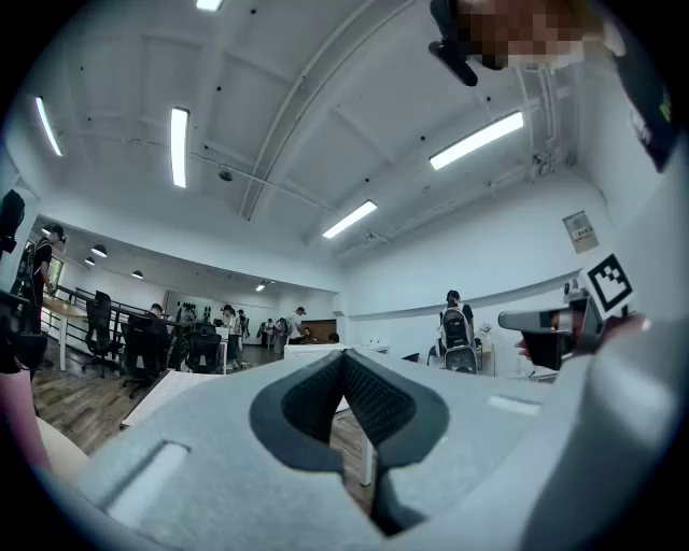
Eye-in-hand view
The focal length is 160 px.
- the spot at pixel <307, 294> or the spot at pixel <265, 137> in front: spot at pixel <265, 137>
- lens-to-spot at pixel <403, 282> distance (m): 3.26
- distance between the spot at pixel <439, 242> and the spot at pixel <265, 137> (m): 3.36
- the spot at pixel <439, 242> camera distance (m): 2.77
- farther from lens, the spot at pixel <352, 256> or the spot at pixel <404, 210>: spot at pixel <352, 256>
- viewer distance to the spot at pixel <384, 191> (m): 2.46
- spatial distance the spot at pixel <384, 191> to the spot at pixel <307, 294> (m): 4.76
